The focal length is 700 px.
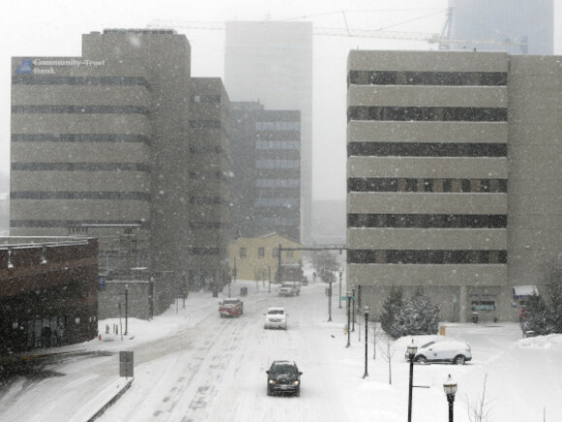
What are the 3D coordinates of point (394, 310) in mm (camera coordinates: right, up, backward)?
(8437, -7391, -51959)

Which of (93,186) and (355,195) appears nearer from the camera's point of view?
(355,195)

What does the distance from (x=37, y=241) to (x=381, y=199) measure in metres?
29.6

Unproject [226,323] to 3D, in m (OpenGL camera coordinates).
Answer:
(-4.55, -9.47, -58.65)

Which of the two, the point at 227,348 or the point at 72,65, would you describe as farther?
the point at 72,65

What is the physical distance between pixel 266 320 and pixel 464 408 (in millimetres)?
27097

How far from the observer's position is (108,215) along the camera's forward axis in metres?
76.2

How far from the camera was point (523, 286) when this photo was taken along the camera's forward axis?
64.4 metres

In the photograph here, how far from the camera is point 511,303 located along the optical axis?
64.0m

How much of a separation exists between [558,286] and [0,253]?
151 ft

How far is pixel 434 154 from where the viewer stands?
6290 cm

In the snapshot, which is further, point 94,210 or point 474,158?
point 94,210

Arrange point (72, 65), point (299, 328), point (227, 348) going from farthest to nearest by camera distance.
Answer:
point (72, 65) → point (299, 328) → point (227, 348)

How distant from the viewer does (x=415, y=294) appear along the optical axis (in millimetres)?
55199

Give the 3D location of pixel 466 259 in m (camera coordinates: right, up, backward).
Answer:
(16.81, -4.42, -63.04)

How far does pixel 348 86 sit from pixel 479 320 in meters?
24.9

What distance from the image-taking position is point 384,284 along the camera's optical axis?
62.9 m

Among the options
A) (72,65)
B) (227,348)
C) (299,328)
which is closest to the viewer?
(227,348)

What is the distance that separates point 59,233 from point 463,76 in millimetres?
45520

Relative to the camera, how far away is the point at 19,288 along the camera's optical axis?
34.8 meters

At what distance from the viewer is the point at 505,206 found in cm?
6275

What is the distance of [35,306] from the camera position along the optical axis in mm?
45360

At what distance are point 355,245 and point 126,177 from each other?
1098 inches
